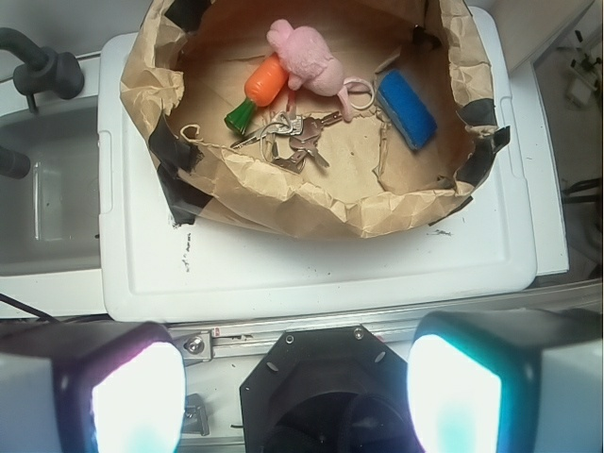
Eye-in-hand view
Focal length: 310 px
- distance between the blue sponge @ [408, 108] and the plush toy @ [304, 57]: 10.2 cm.
- required jaw opening for the blue sponge: 3.1 cm.
- distance the keys @ [288, 137] to the carrot @ [260, 85]: 5.3 cm.
- true length of the blue sponge: 7.4 cm.
